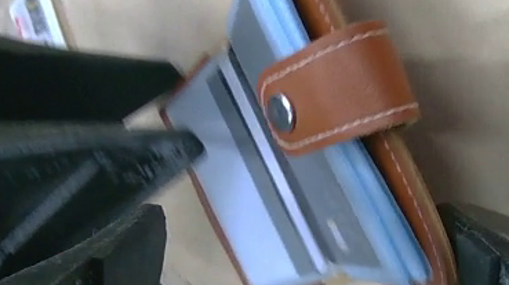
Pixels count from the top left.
[INFO] the brown leather cover at pixel column 344, row 84 left/right of gripper: right
